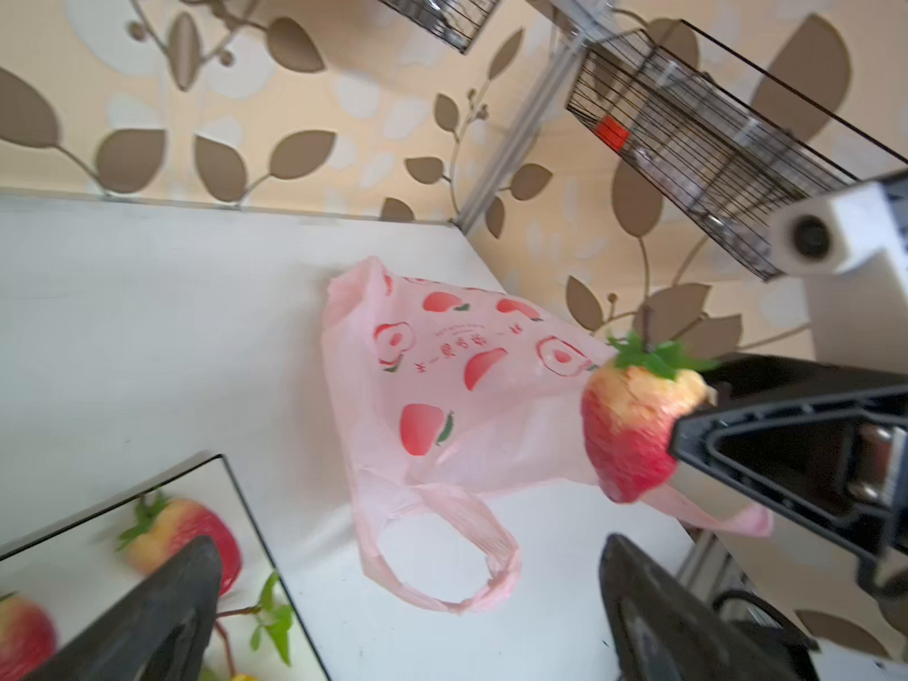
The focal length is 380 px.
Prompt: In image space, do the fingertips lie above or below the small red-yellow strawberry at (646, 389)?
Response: Below

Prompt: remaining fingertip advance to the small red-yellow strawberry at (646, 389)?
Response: Roughly 3 in

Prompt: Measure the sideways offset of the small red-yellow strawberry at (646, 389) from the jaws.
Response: Right 4 in

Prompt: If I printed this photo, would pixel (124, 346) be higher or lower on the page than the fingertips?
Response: Higher

